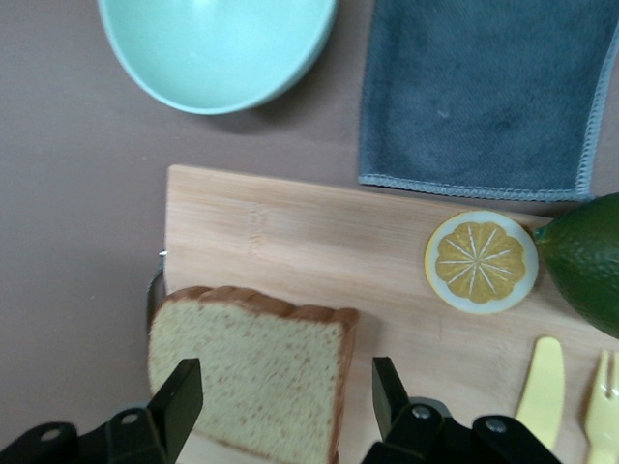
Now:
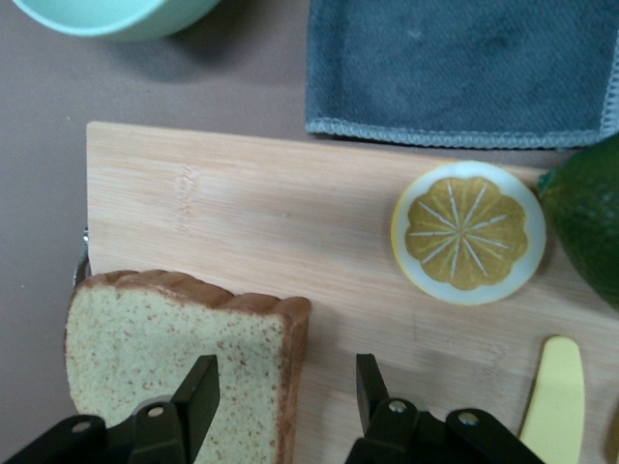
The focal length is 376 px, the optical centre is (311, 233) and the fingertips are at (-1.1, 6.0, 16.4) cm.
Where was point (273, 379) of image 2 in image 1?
[332, 372]
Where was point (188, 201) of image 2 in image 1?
[257, 232]
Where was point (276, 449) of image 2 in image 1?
[331, 426]
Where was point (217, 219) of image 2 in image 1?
[282, 247]
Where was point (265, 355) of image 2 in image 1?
[326, 354]
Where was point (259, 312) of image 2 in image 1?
[323, 321]
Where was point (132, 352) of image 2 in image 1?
[210, 353]
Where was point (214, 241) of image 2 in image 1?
[279, 264]
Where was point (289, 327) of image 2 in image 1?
[347, 332]
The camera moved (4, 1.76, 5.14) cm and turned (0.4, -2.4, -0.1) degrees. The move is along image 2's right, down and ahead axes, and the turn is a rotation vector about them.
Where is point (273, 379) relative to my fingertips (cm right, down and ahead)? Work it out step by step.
In image 1: (332, 372)
Lens distortion: small
Without the rotation = (332, 372) rotated by (-0.4, 2.4, 0.1) degrees = (348, 375)
Parallax in x = 348 - 273 = 75 px
Pixels from centre = 348 - 311 = 37 px
Depth = (focal length * move right - pixels from centre * move ahead) / parallax = (376 * 4 - 37 * 5.14) / 75 = (1504 - 190.18) / 75 = 1313.82 / 75 = 17.5 cm
Right of the camera = (x - centre x) * depth / focal length = (273 - 311) * 17.5 / 376 = -1.8 cm
Down from the camera = (y - centre y) * depth / focal length = (379 - 233) * 17.5 / 376 = 6.8 cm
From the fingertips = (right, down, depth) - fingertips = (-1.8, 6.8, 17.5) - (-1.1, 6.0, 16.4) = (-0.7, 0.8, 1.1) cm
Between the fingers? maybe
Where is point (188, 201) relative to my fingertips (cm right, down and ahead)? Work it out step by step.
In image 1: (257, 232)
Lens distortion: small
Without the rotation = (257, 232) rotated by (-0.4, 2.4, 0.1) degrees = (273, 235)
Parallax in x = 273 - 188 = 85 px
Pixels from centre = 273 - 311 = -38 px
Depth = (focal length * move right - pixels from centre * move ahead) / parallax = (376 * 4 - (-38) * 5.14) / 85 = (1504 - (-195.32)) / 85 = 1699.32 / 85 = 20.0 cm
Right of the camera = (x - centre x) * depth / focal length = (188 - 311) * 20.0 / 376 = -6.5 cm
Down from the camera = (y - centre y) * depth / focal length = (201 - 233) * 20.0 / 376 = -1.7 cm
From the fingertips = (right, down, depth) - fingertips = (-6.5, -1.7, 20.0) - (-1.1, 6.0, 16.4) = (-5.4, -7.7, 3.6) cm
Between the fingers? no
